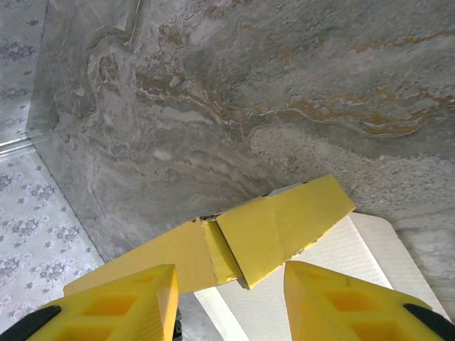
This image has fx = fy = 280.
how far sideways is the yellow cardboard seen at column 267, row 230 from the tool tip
right: 0.017 meters
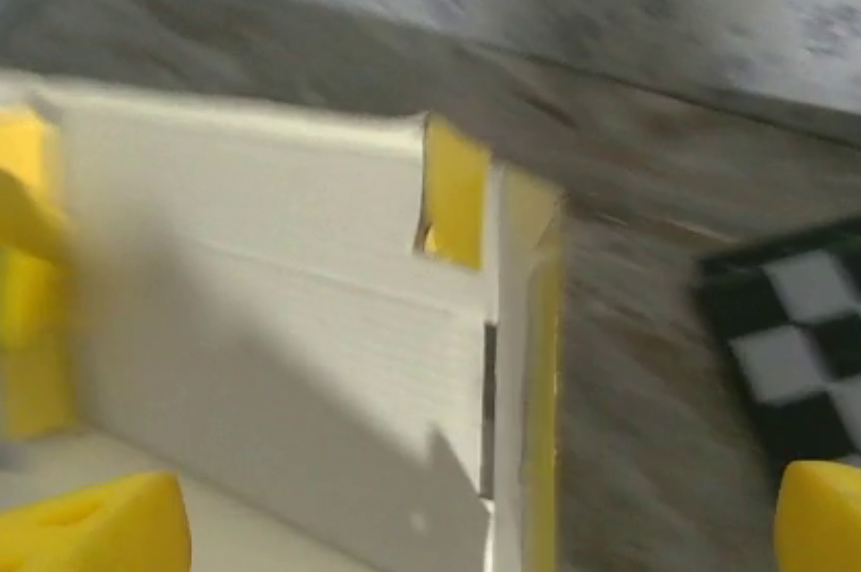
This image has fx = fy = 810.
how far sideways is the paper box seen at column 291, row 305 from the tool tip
left: 0.055 meters
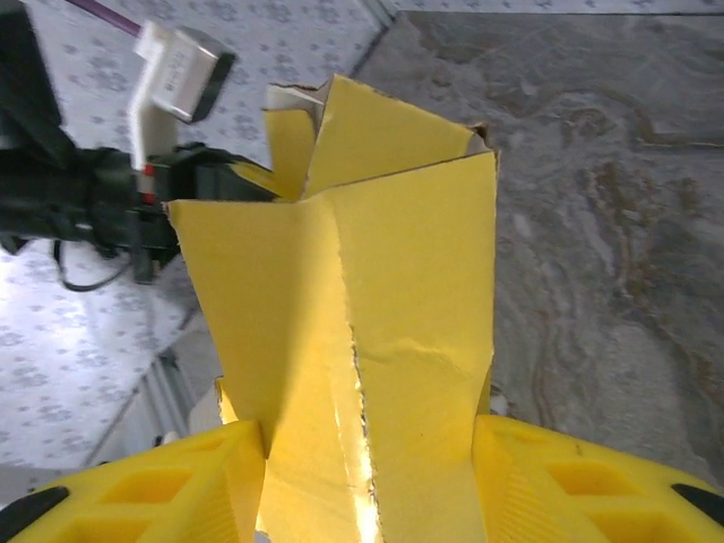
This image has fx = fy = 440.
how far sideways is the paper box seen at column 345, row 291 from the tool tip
left: 0.004 meters
